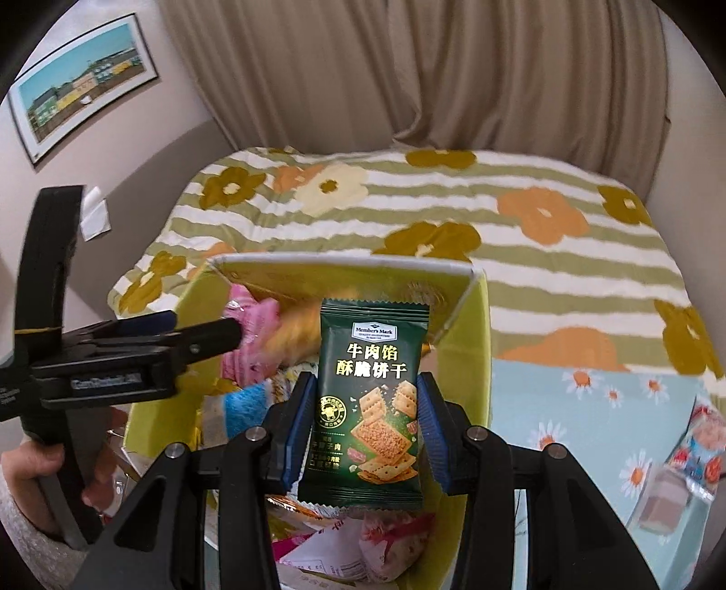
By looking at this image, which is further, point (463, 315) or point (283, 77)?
point (283, 77)

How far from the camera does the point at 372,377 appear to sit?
4.39 inches

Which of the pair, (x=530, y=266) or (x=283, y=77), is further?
(x=283, y=77)

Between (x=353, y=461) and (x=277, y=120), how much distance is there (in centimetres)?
159.3

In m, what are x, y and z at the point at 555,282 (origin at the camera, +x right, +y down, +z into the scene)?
(0.430, -0.065, 0.523)

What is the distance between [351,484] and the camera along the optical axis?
0.09 m

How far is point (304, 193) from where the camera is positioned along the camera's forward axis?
928mm

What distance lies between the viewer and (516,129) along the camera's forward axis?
2.812 ft

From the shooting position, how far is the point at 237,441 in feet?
0.23

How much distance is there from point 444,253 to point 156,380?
631 mm

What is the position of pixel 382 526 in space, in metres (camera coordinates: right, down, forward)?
(0.012, 0.146, 0.148)

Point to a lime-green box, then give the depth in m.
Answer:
[477,345], 0.176 m

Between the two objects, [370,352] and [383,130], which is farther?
[383,130]

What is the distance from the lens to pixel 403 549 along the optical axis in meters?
0.14

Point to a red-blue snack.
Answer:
(694, 459)

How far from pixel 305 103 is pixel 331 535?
59.46 inches

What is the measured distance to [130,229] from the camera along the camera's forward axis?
78.7cm

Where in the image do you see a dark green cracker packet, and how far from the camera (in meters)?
(370,404), 0.107 meters

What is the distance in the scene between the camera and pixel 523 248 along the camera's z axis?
0.60 meters

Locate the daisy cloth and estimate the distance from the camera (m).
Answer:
(586, 409), 0.222 m

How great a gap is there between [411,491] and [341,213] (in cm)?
82.0
